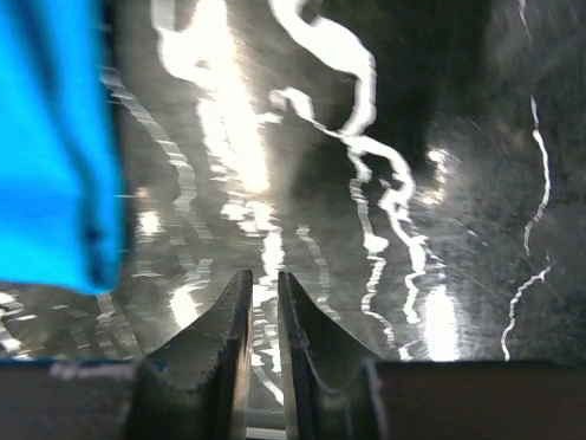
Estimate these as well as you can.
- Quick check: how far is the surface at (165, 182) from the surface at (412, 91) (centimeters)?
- Estimated: 9.6 centimeters.
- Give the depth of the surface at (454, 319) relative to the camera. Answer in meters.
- About 0.183 meters from the camera.
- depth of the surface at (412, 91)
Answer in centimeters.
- Close to 14.2 centimeters.
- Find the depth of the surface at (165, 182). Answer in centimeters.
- Around 17.7 centimeters.
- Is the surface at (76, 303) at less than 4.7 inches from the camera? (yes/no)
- no
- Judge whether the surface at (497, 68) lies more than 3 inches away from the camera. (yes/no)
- yes
